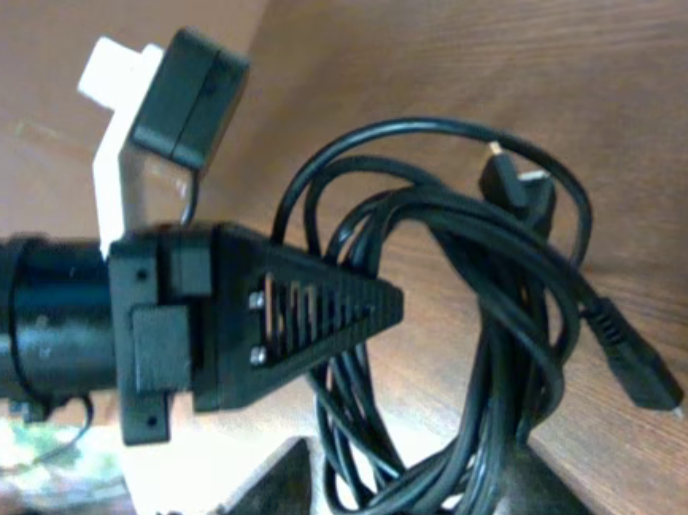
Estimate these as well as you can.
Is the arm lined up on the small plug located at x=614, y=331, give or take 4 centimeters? No
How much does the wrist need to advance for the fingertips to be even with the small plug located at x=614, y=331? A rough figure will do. ~0.09 meters
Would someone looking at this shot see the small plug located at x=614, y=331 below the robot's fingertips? No
